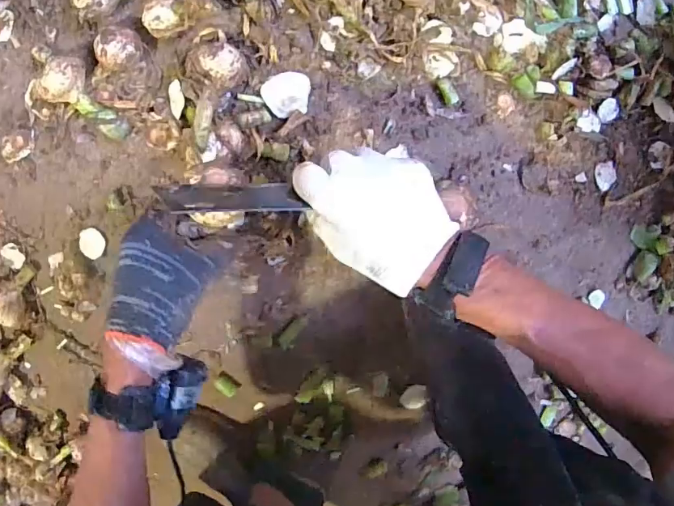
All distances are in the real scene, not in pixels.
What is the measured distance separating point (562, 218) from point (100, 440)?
21.04 inches

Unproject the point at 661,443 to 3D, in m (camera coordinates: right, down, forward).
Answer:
(0.237, 0.130, 0.284)

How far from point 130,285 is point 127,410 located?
94mm

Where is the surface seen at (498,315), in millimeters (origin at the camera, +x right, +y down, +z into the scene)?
(115, 43, 339)

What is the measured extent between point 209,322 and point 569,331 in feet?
1.385

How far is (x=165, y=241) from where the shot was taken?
1.174 ft

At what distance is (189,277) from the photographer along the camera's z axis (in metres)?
0.354

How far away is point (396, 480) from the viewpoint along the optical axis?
2.188ft

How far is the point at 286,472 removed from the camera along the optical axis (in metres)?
0.648

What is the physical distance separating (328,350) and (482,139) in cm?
31.1

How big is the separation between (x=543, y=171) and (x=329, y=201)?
0.323 m

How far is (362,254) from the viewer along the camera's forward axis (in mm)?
346

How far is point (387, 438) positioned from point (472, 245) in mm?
397

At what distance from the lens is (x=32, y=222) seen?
55.3 centimetres

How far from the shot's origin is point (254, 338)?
59.2 cm

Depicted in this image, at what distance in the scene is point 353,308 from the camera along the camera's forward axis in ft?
1.931

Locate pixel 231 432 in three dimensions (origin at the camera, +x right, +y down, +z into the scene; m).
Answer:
(-0.137, 0.235, 0.616)

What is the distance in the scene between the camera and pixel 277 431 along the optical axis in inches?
25.06
